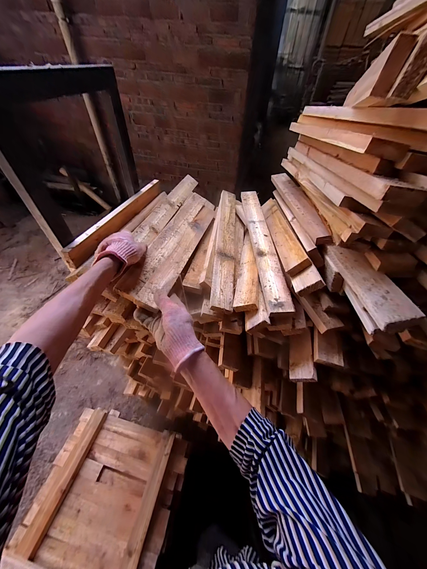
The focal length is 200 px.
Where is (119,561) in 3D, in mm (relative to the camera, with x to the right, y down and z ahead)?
(-312, 921, 675)

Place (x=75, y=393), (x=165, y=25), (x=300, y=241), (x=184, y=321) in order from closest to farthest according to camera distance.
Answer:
1. (x=184, y=321)
2. (x=300, y=241)
3. (x=75, y=393)
4. (x=165, y=25)

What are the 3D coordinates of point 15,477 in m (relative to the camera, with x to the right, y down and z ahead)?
(-0.179, 0.174, 0.183)

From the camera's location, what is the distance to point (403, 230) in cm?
30.1

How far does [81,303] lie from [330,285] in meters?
0.450

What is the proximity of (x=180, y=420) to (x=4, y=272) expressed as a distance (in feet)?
6.801

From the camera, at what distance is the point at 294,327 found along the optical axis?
1.416 ft

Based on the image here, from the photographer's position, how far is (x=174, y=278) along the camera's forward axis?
0.472 meters

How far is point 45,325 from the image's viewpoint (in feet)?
0.829

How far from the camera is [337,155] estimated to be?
0.391m

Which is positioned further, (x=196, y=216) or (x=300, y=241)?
(x=196, y=216)

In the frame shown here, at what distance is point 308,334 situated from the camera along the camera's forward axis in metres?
0.472

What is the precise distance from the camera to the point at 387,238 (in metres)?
0.326

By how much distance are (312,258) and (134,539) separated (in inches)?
40.84

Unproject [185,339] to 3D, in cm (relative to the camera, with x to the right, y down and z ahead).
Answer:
(-4.7, 9.1, 33.6)

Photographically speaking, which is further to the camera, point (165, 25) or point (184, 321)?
point (165, 25)

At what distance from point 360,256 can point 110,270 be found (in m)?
0.456

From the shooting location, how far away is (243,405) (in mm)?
322

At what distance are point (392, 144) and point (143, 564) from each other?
1246mm

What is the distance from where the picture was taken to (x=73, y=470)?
30.75 inches

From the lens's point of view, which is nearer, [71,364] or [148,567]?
[148,567]

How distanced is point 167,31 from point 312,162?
7.914 feet

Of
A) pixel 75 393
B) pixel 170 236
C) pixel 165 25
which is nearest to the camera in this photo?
pixel 170 236
